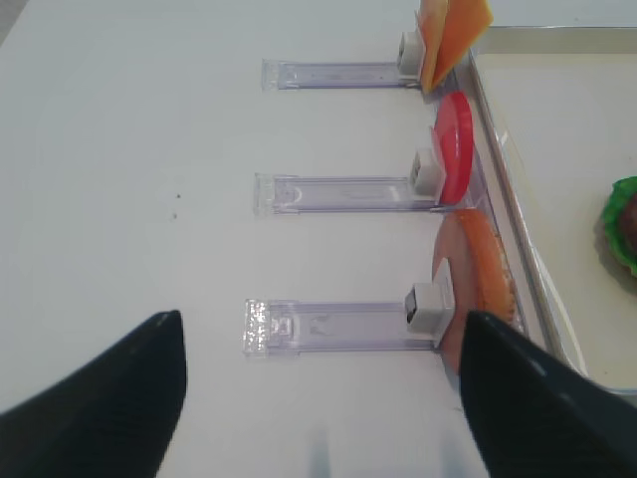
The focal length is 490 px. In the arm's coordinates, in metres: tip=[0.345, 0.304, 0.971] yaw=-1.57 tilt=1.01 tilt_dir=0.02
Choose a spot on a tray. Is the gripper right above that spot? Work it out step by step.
Tray: at (553, 90)
Spot straight below the gripper: (332, 471)
Offset right in the picture ~ 0.223 m
Offset up in the picture ~ 0.327 m
Picture right, in the arm's axes = (cos(yaw), sin(yaw)) = (cos(-1.57), sin(-1.57)) = (0.001, -1.000)
Picture up, in the arm's axes = (-sin(yaw), cos(yaw)) = (1.000, 0.001)
Move = offset right * picture right + offset up * picture up = 0.223 * (0.001, -1.000) + 0.327 * (1.000, 0.001) = (0.327, -0.223) m
New position = tip + move = (0.345, 0.304) + (0.327, -0.223) = (0.672, 0.081) m
Distance to move = sqrt(0.327**2 + (-0.223)**2) = 0.396 m
Lined up (within 0.02 m)? 0.396 >= 0.02, so no
